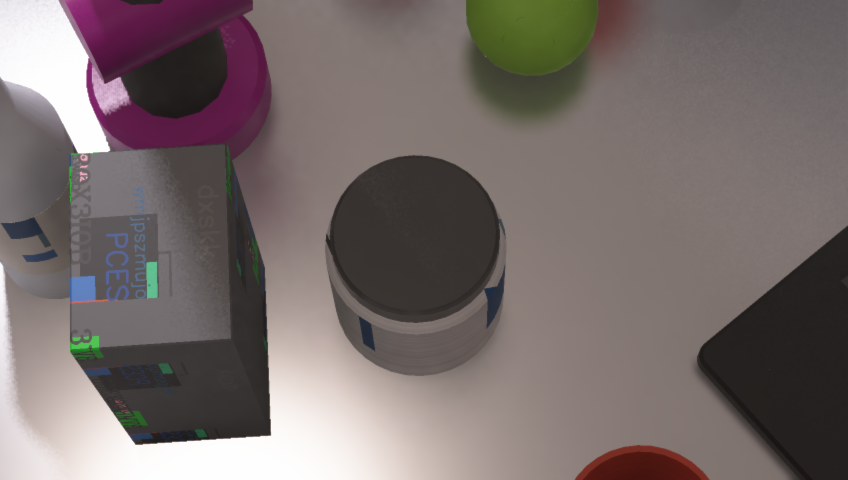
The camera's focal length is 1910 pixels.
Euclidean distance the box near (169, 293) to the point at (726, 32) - 14.7in.
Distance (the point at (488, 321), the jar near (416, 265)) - 2.7in.
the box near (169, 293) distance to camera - 31.7in.
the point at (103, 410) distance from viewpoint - 37.9in.
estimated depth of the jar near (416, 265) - 34.7in.
